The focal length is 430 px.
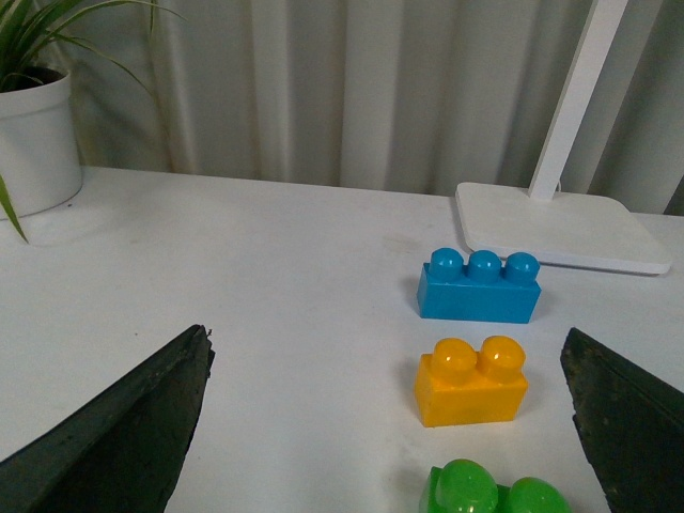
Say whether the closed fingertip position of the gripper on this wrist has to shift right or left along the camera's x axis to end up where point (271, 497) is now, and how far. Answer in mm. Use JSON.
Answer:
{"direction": "left", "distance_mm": 50}

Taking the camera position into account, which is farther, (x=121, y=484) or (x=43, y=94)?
(x=43, y=94)

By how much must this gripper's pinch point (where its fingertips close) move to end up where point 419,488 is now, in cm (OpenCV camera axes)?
(3.5, 11.4, 14.6)

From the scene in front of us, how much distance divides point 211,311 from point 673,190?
0.634 meters

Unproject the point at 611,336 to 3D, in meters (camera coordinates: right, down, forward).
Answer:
(0.236, 0.064, 0.369)

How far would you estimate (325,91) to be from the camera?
0.595 metres

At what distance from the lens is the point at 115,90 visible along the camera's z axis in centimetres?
59.6

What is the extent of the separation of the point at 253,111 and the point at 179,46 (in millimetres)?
123

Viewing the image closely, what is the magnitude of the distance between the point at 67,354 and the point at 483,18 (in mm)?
566

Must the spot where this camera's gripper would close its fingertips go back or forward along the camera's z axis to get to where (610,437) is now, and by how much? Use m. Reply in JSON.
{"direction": "back", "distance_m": 0.019}

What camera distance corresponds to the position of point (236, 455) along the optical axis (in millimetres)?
261

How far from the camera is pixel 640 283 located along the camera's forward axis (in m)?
0.441

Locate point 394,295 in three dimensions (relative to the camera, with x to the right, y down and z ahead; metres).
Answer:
(0.050, 0.031, 0.403)

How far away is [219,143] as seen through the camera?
0.637 metres

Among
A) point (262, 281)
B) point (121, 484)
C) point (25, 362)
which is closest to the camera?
point (121, 484)

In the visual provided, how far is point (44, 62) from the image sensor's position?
52.2 cm

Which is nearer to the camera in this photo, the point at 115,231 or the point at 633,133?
the point at 115,231

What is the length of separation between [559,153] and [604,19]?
144mm

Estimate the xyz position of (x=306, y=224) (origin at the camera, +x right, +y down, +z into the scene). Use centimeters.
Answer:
(-4.2, -4.5, 51.1)

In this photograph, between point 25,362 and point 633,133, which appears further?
point 633,133

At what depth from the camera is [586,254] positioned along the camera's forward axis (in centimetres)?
45.2

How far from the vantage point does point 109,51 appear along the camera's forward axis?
566mm

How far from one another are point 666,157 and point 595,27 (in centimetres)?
24.0

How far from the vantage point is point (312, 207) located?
1.816 ft

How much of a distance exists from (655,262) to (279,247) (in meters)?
0.402

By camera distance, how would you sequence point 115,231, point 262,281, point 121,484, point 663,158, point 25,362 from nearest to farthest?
1. point 121,484
2. point 25,362
3. point 262,281
4. point 115,231
5. point 663,158

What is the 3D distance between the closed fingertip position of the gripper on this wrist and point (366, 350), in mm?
246
